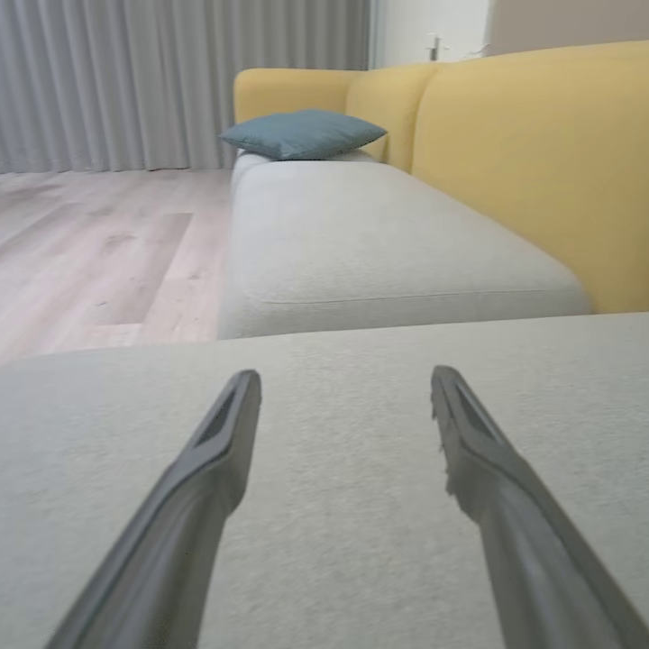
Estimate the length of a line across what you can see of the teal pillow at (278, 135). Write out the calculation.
Actual span ≈ 63.5 cm
Edge pixels: (220, 135), (382, 135)
Span in the image = 382 - 220 = 162 px
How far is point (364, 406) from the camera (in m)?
0.319
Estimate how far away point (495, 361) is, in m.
0.377
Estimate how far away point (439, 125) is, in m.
1.303
